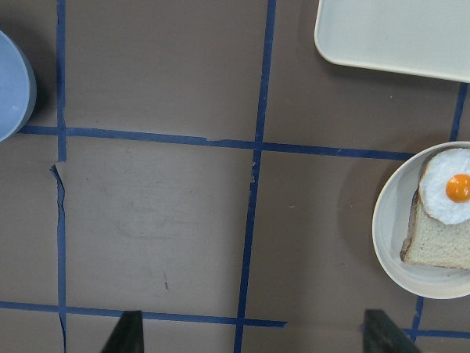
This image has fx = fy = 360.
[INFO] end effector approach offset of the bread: 28.9 cm
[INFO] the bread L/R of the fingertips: right
